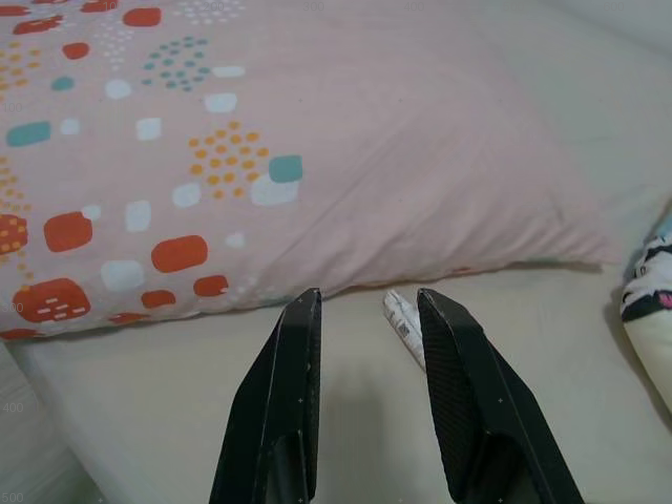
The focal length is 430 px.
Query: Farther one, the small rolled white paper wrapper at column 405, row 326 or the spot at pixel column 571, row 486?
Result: the small rolled white paper wrapper at column 405, row 326
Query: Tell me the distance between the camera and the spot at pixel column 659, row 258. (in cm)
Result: ~36.0 centimetres
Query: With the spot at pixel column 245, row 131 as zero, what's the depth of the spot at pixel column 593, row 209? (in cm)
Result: ~5.4 centimetres
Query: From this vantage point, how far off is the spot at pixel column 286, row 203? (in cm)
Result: ~30.8 centimetres
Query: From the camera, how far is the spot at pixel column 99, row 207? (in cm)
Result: ~28.8 centimetres
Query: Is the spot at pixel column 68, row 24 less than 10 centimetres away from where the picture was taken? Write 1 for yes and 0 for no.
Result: 0
